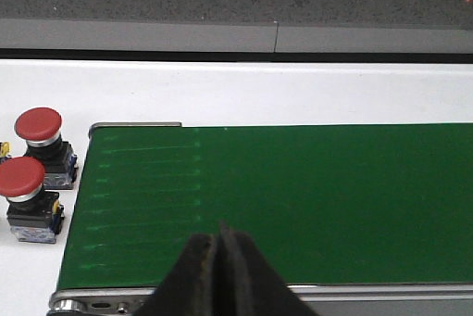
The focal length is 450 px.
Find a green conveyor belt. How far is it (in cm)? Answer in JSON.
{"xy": [354, 204], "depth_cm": 33.8}
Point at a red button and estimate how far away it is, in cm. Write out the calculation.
Position in the image: (39, 123)
Edge pixels: (15, 124), (61, 124)
Apparent span = 61 − 15 = 46 px
Real span ≈ 3.7 cm
Distance = focal length × real span / apparent span = 450 × 3.7 / 46 = 36.2 cm
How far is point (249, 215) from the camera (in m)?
0.33
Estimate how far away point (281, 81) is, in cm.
54.5
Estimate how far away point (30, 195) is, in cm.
34.2
